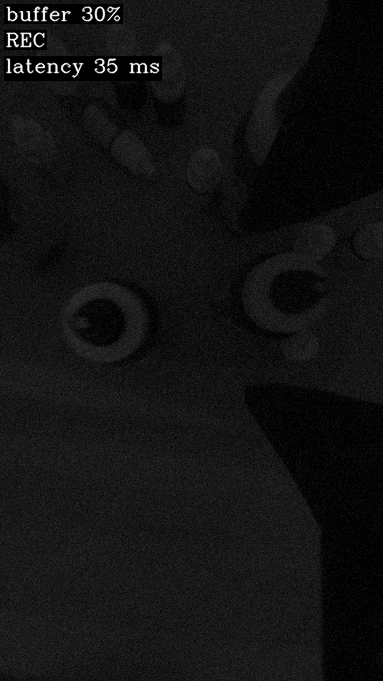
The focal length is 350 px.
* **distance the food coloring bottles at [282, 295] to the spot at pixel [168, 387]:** 4.6 in
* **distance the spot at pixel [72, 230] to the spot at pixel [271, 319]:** 5.7 in
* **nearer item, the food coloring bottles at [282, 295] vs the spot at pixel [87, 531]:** the food coloring bottles at [282, 295]
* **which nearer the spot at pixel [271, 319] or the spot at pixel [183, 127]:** the spot at pixel [271, 319]
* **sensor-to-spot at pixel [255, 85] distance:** 7.8 in
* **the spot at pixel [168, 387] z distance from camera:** 8.1 in
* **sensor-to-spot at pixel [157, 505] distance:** 8.3 in
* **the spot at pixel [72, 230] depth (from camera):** 7.9 in
